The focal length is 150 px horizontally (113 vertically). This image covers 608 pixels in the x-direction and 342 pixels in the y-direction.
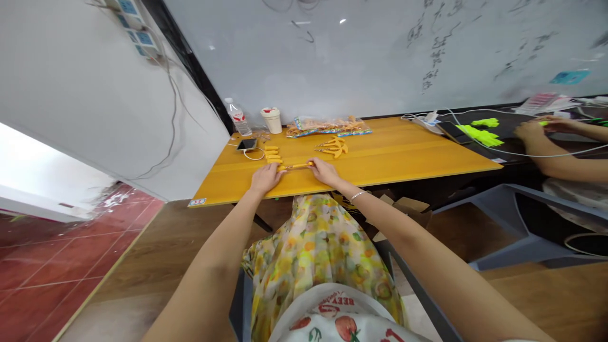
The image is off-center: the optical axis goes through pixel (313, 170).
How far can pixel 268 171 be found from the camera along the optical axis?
1.462 ft

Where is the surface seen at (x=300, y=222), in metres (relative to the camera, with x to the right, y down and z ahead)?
(-0.042, 0.227, 0.490)

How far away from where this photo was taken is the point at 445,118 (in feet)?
2.924

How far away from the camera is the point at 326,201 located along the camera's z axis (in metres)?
0.545

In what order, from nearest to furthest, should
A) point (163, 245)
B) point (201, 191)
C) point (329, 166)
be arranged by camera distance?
point (329, 166)
point (201, 191)
point (163, 245)

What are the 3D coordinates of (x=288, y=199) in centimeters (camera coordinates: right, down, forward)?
(-20.0, 31.8, 123.0)

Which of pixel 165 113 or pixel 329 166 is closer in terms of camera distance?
pixel 329 166

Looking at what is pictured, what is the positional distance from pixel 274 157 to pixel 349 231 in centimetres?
43.4

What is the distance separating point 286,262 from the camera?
405 mm

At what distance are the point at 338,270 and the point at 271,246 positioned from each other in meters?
0.302

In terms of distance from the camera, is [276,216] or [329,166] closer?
[329,166]

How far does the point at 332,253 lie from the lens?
40.4cm

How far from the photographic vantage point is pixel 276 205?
1.237 m

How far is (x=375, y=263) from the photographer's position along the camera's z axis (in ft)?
1.351

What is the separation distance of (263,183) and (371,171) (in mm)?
365

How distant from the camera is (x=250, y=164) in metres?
0.614

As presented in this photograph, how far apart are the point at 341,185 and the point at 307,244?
230mm

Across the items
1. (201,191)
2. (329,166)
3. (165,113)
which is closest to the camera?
(329,166)

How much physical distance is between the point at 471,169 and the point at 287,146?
68.9 cm

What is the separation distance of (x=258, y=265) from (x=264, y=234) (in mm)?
610

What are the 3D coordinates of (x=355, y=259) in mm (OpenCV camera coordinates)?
(119, 328, 415)

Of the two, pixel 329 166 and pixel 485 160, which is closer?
pixel 329 166

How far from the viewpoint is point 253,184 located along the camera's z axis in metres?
0.436
